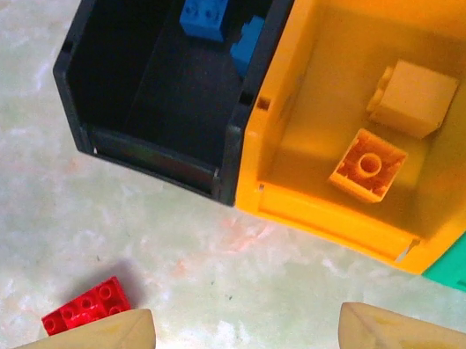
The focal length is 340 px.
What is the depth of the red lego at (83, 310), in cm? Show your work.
True span: about 6.3 cm
Endpoints: (45, 329), (123, 292)
Span in pixels = sqrt((123 - 45)^2 + (329 - 292)^2) = 86 px
Distance = focal length * true span / span in pixels = 340 * 6.3 / 86 = 24.9 cm
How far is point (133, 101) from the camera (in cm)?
27.0
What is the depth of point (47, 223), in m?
0.274
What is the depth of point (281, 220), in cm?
21.4
